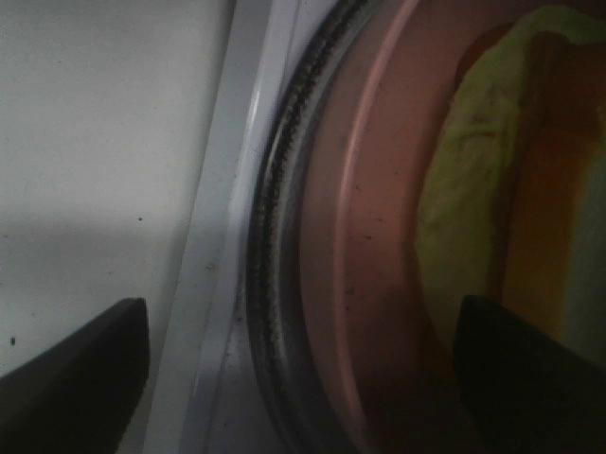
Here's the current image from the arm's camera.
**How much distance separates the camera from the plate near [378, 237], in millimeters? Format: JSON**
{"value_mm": 156}

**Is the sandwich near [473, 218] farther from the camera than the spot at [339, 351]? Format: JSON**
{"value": true}

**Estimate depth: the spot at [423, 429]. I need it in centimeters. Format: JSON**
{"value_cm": 16.7}

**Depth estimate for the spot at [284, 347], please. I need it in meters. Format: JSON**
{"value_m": 0.141}

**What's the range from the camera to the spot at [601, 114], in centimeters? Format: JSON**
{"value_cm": 13.8}

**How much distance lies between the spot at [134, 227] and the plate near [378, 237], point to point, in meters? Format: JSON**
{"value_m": 0.088}

